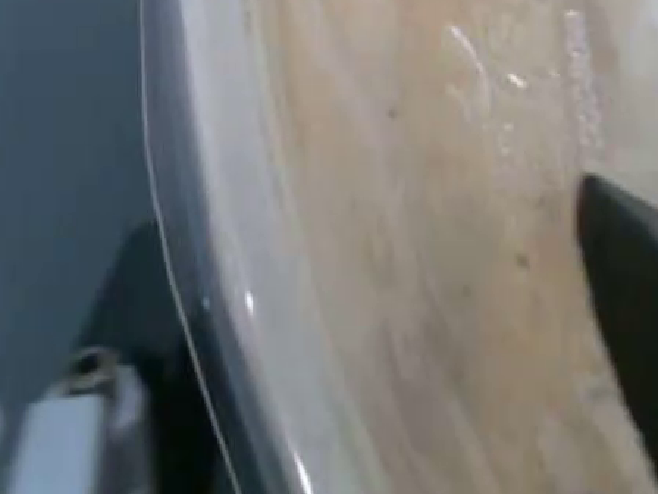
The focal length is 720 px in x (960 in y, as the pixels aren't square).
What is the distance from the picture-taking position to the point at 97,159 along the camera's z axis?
13.8 cm

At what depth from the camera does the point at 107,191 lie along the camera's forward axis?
0.447 feet

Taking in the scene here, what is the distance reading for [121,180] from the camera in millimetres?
138

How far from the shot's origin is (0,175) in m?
0.130

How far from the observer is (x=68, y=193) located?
13.4 centimetres

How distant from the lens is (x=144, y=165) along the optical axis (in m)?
0.141

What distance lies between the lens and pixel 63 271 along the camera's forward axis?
0.129 meters

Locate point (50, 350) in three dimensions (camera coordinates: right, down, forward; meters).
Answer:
(-0.047, 0.013, 0.123)

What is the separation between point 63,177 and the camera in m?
0.134

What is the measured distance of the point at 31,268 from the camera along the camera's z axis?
0.127 metres
